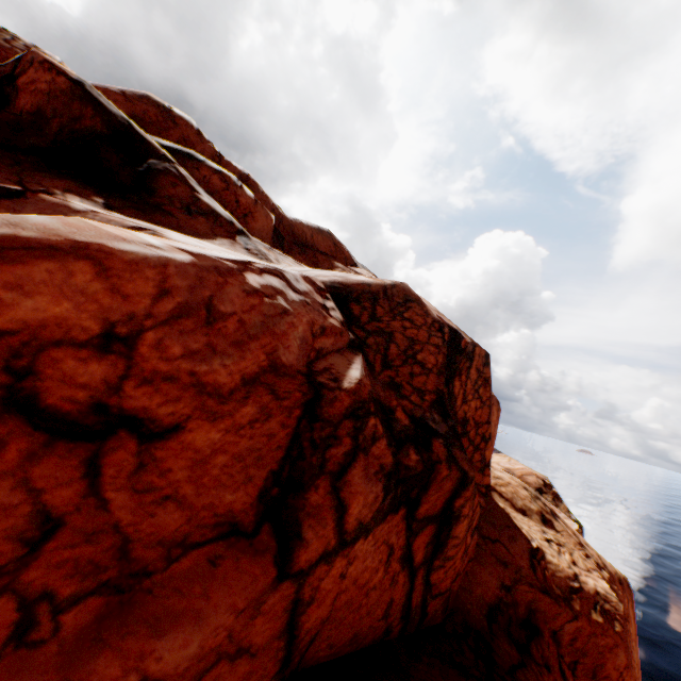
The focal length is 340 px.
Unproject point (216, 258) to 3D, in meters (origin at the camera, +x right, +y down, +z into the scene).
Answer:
(-1.91, -1.27, 5.26)

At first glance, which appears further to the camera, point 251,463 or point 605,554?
point 605,554

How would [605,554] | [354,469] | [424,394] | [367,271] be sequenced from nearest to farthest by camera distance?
[354,469] → [424,394] → [367,271] → [605,554]

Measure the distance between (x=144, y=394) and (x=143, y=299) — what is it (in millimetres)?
1131

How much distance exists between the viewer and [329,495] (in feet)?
18.4

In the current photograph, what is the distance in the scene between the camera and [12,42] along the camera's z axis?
15.9 m

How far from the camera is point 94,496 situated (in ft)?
13.3

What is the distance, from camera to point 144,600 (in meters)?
4.12

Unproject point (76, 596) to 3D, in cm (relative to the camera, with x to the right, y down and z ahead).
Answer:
(-295, 285, 380)

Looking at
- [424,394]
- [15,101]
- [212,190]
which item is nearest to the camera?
[424,394]

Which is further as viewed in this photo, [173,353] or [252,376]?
[252,376]

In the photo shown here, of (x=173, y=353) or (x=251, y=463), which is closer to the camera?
(x=173, y=353)

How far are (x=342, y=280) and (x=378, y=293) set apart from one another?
3.42 ft

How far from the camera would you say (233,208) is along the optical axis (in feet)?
55.0

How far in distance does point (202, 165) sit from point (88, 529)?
15.6 metres

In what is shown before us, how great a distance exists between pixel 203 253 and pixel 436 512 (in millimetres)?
6842

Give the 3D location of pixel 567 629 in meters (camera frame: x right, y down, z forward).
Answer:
(6.59, 8.38, 9.88)

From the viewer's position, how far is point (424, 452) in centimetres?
690

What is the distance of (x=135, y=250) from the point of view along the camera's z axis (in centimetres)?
388

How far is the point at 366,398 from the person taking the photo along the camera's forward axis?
6.24 metres

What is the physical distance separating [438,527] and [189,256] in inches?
288

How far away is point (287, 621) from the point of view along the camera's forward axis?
490 cm

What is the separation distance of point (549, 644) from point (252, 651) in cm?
994
